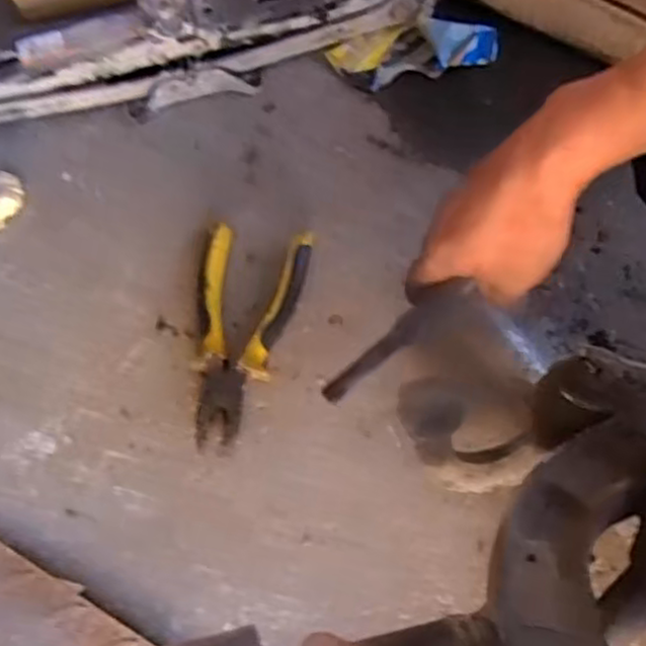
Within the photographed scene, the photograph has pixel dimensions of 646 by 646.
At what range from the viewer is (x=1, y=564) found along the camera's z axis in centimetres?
53.6

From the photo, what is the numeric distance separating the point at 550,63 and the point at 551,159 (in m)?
0.35

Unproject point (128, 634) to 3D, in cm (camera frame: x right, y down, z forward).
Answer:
(-13.4, 21.6, 51.0)

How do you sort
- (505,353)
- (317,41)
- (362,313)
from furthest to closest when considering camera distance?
(317,41), (362,313), (505,353)

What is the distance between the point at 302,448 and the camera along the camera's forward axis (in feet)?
1.81

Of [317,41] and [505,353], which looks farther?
[317,41]

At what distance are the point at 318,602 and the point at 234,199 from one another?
33.3 cm

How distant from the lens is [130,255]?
0.62m

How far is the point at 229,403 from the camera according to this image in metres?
0.56

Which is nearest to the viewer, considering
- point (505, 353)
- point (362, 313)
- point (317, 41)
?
point (505, 353)

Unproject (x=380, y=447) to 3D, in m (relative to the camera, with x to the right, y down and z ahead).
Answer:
(0.044, 0.095, 0.546)

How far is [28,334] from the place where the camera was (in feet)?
1.97

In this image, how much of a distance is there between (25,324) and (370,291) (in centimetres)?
27.5

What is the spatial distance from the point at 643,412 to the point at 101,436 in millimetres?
395

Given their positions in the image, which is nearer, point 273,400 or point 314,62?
point 273,400

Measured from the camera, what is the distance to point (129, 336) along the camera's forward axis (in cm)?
59.5

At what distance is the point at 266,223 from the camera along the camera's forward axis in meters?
0.62

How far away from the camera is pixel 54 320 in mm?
604

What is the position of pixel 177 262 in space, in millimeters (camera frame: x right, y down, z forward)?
(-118, -49, 613)

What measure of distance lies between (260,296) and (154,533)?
0.20 m

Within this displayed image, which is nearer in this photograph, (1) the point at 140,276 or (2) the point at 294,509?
(2) the point at 294,509

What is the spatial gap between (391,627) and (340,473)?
0.381 ft

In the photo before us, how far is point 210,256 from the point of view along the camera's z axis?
1.929 feet
